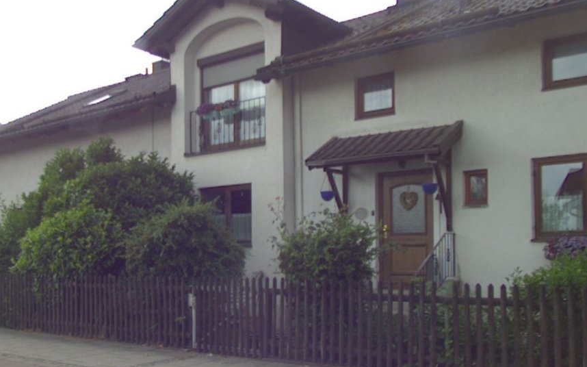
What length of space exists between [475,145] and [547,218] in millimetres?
1595

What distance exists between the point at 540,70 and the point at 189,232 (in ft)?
19.6

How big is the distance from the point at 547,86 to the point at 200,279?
612 cm

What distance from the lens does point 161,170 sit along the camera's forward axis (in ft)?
44.9

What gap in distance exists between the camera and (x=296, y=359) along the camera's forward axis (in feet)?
32.3

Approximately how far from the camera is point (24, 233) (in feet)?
43.1

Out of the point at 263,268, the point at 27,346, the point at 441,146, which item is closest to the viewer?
the point at 27,346

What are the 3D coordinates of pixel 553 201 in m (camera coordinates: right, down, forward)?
(3.96, 0.30, 11.47)

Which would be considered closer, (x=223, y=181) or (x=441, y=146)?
(x=441, y=146)

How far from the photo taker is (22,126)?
1919cm

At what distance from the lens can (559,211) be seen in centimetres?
1141

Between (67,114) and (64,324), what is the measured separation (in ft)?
29.5

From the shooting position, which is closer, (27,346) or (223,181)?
(27,346)

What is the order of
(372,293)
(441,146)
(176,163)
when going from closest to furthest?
(372,293)
(441,146)
(176,163)

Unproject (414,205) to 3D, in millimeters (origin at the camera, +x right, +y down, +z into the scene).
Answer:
(2091, 404, 12637)

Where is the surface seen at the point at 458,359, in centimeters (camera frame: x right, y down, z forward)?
(168, 178, 733)

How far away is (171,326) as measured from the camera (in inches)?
382

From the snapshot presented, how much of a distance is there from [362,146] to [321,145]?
147 cm

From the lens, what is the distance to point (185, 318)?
9.43m

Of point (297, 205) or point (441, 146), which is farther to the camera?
point (297, 205)

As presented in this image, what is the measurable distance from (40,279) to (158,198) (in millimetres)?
2697

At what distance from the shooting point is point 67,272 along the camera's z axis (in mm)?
10848

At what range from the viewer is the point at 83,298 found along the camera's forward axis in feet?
34.7
